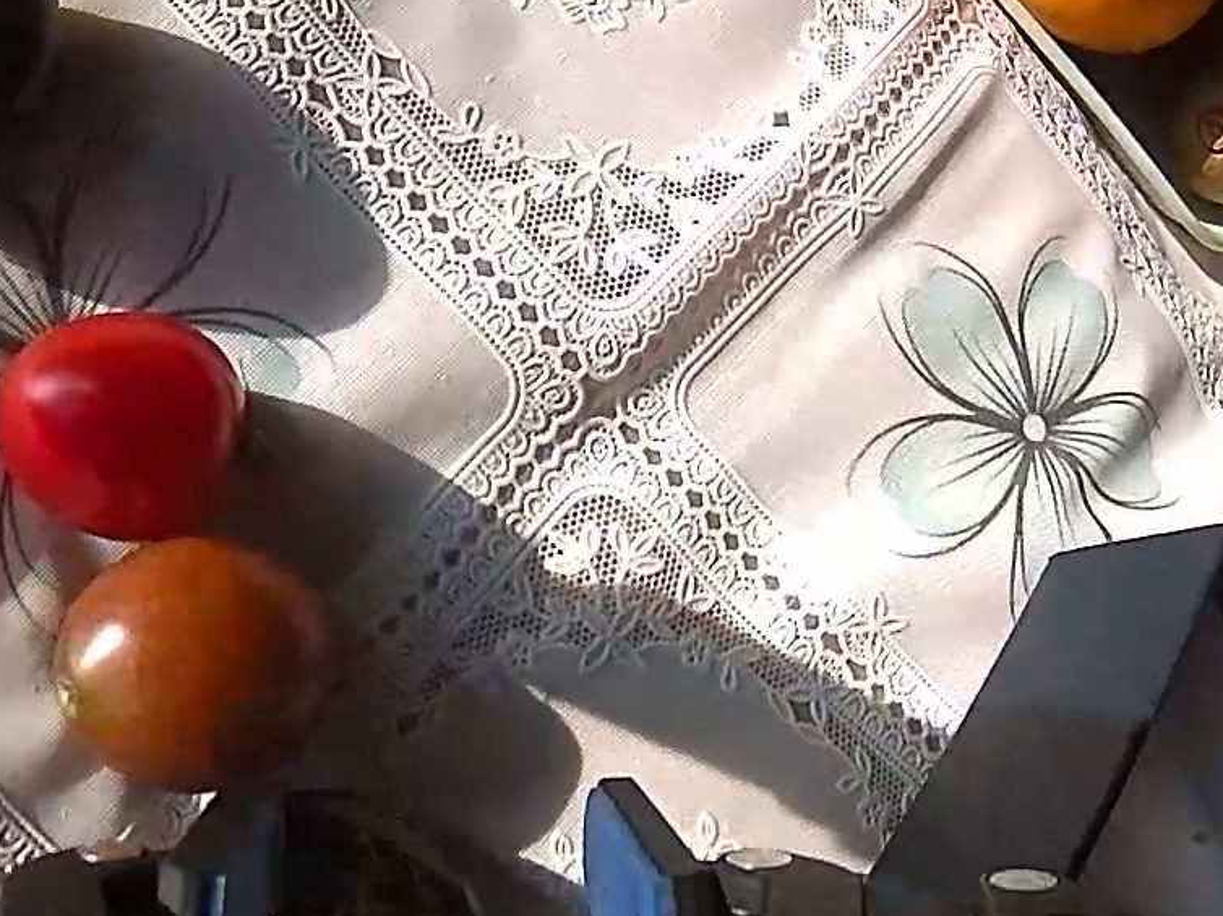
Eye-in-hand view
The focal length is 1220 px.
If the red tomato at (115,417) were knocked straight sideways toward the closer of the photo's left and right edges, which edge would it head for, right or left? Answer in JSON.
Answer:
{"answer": "left"}
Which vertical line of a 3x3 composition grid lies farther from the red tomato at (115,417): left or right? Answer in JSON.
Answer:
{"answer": "right"}
